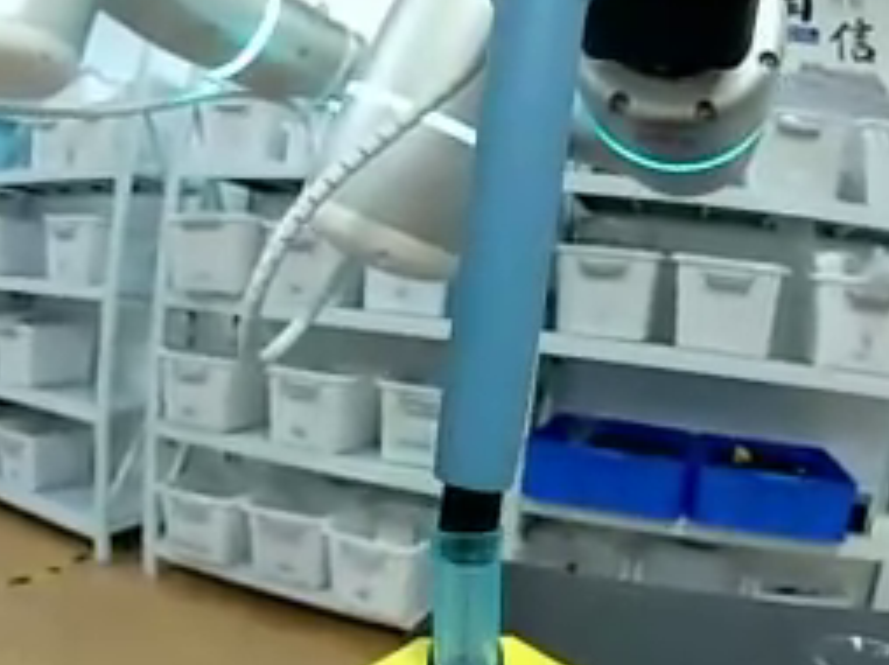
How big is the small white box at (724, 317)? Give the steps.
Real size ≈ 22.6 cm
Edges: (721, 350), (732, 259)
Size in pixels = √((732 − 721)² + (350 − 259)²) = 92 px
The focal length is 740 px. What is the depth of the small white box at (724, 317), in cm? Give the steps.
Distance = focal length × real size / size in pixels = 740 × 22.6 / 92 = 181.8 cm
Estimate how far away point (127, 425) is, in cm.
254.3
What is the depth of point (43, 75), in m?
0.42
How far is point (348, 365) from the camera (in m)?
2.54
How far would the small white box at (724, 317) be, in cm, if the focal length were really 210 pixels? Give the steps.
Distance = focal length × real size / size in pixels = 210 × 22.6 / 92 = 51.6 cm
